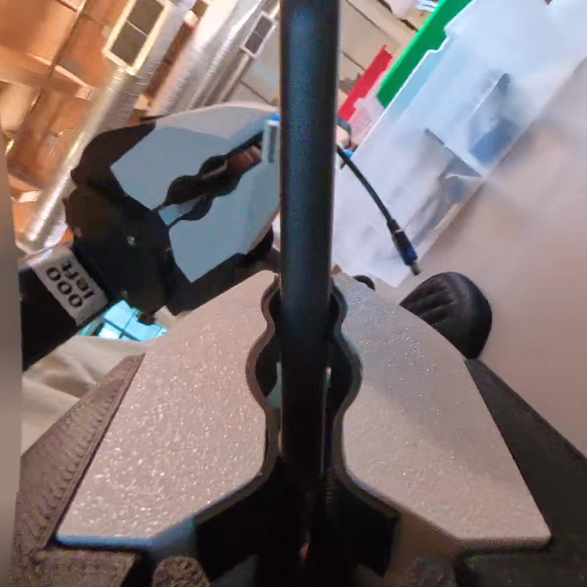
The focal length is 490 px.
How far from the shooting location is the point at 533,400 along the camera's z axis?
8.75 inches

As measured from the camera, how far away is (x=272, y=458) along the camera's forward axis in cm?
7.4

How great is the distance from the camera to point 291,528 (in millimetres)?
106

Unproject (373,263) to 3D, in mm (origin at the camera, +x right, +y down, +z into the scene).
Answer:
(88, -30, 521)

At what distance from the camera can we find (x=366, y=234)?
516mm

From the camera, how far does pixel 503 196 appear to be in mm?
399

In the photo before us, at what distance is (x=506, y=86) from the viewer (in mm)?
436

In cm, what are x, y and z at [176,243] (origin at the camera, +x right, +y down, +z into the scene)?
(-5.4, -2.3, 23.3)

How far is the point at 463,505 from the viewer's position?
66mm

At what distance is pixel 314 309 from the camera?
10.6 cm

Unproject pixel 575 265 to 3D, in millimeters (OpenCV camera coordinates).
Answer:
(152, -14, 258)

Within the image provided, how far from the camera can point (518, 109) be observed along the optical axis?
17.47 inches
